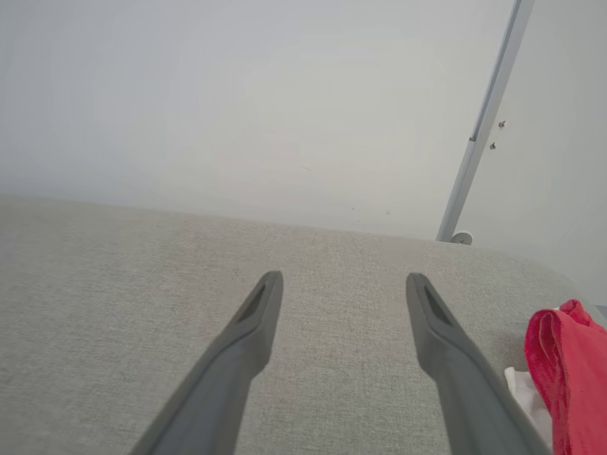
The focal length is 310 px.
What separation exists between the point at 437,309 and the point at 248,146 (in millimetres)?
475

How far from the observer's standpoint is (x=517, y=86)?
18.84 inches

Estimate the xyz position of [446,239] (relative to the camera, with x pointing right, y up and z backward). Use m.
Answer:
(0.276, -0.025, -0.583)

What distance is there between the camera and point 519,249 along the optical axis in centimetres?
62.0

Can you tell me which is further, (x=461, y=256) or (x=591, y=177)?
(x=591, y=177)

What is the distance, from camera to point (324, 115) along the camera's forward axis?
1.579 ft

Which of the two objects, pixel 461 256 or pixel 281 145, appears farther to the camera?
pixel 281 145

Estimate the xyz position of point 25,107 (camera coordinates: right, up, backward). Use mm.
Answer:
(-435, 189, -524)

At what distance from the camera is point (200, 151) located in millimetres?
529

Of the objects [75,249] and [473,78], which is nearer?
[75,249]

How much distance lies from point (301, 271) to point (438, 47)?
371 mm

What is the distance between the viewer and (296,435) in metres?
0.186

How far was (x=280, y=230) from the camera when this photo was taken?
1.255 feet

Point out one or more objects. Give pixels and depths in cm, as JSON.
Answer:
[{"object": "garment", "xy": [606, 392], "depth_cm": 16.4}]

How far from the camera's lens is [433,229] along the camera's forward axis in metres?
0.558

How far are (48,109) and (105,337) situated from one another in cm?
46.6

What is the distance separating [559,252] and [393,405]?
65.2 centimetres

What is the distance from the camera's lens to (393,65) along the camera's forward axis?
0.438 metres
